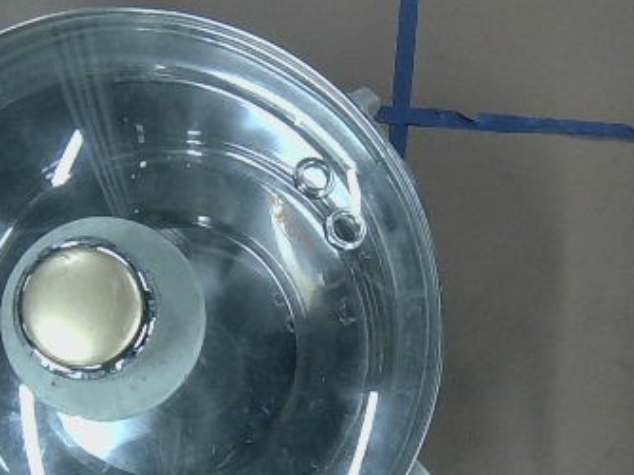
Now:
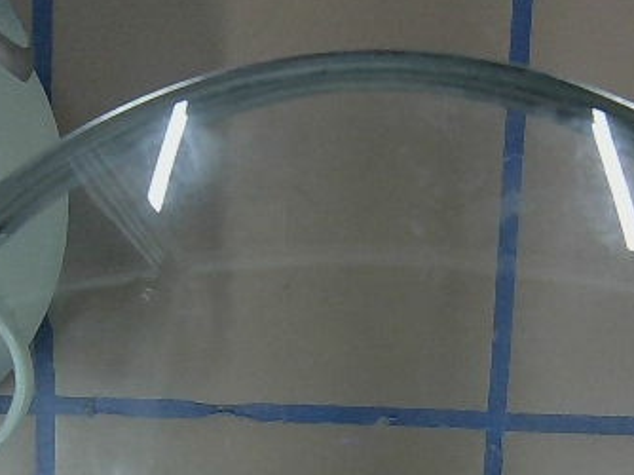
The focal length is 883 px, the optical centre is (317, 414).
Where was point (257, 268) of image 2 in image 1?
[583, 437]
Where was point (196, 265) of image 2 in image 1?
[526, 431]
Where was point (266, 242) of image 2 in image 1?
[597, 412]
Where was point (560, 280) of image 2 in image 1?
out of view
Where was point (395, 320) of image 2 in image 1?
out of view
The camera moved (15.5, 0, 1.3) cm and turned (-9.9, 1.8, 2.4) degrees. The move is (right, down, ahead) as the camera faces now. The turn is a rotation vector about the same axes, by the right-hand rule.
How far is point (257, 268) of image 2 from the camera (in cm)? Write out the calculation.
In image 1: (583, 437)
Lens distortion: small
Without the rotation = (583, 437) rotated by (9.9, -1.8, -2.4) degrees = (553, 273)
Parallax in x = 553 - 257 = 296 px
Pixels from centre = 553 - 317 = 236 px
Depth = (focal length * move right - pixels from centre * move ahead) / parallax = (883 * 15.5 - 236 * 1.3) / 296 = (13686.5 - 306.8) / 296 = 13379.7 / 296 = 45.2 cm
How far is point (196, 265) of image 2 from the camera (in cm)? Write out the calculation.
In image 1: (526, 431)
Lens distortion: small
Without the rotation = (526, 431) rotated by (9.9, -1.8, -2.4) degrees = (497, 269)
Parallax in x = 497 - 196 = 301 px
Pixels from centre = 497 - 317 = 180 px
Depth = (focal length * move right - pixels from centre * move ahead) / parallax = (883 * 15.5 - 180 * 1.3) / 301 = (13686.5 - 234) / 301 = 13452.5 / 301 = 44.7 cm
